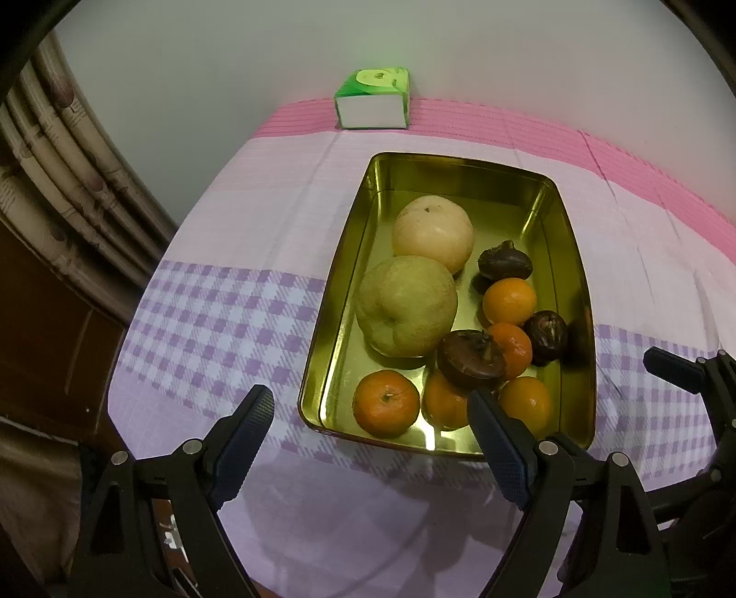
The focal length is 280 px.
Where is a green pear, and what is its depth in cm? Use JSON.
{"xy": [407, 306], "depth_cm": 14.8}
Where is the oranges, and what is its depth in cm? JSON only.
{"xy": [513, 350], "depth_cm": 15.5}
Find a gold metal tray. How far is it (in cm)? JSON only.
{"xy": [341, 285], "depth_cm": 19.1}
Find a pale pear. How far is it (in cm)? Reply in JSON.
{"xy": [433, 232], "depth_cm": 18.3}
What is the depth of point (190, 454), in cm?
6.3
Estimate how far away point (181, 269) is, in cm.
25.4
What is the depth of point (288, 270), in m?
0.234
